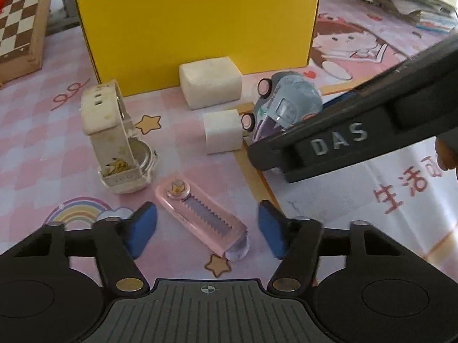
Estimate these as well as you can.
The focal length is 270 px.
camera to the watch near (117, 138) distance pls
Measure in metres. 0.140 metres
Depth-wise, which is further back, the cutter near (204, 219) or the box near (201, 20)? the box
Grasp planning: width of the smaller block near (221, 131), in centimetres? 2.9 centimetres
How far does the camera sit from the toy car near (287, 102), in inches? 6.6 inches
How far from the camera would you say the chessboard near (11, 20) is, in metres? 0.314 metres
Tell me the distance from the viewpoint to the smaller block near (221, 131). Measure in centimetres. 19.8 centimetres
